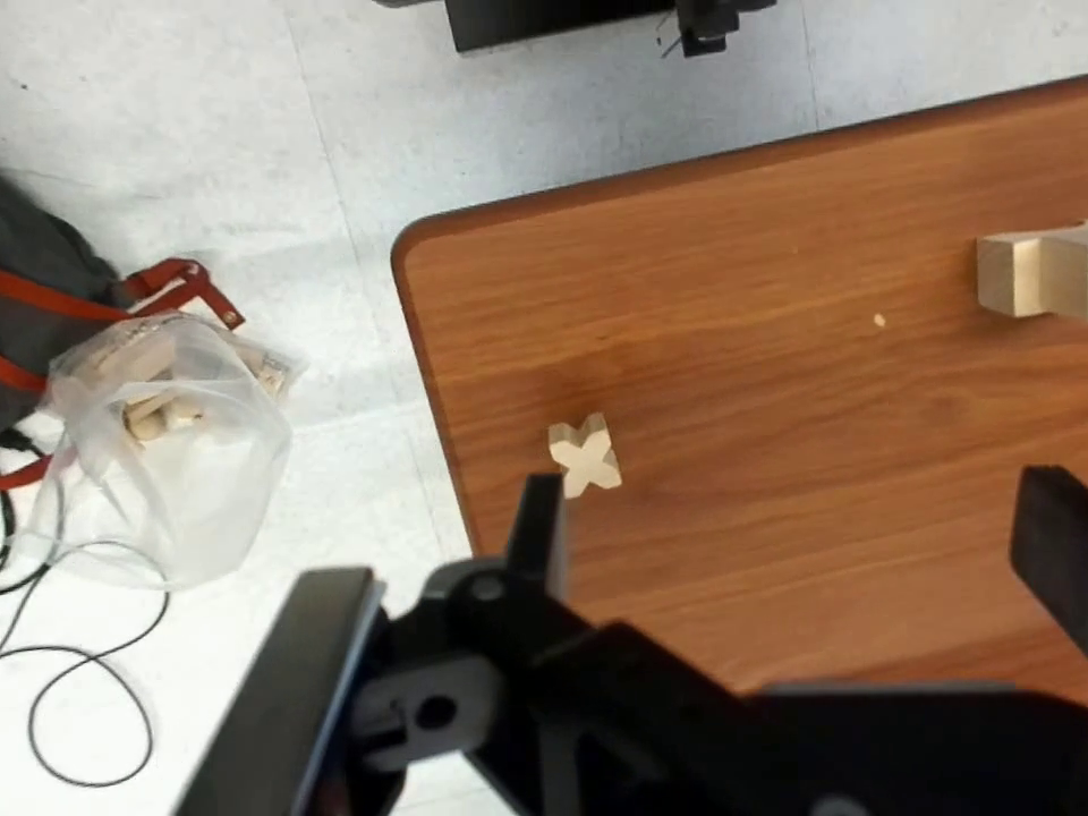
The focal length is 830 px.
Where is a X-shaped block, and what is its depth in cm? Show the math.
Position in the image: (579, 445)
Edges: (558, 463), (611, 448)
Span in pixels = √((611 - 558)² + (463 - 448)²) = 55 px
Real span ≈ 2.2 cm
Distance from the camera = focal length × real span / span in pixels = 830 × 2.2 / 55 = 33.2 cm
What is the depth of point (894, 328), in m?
0.353
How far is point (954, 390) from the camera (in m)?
0.365
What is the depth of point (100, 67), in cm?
94.8
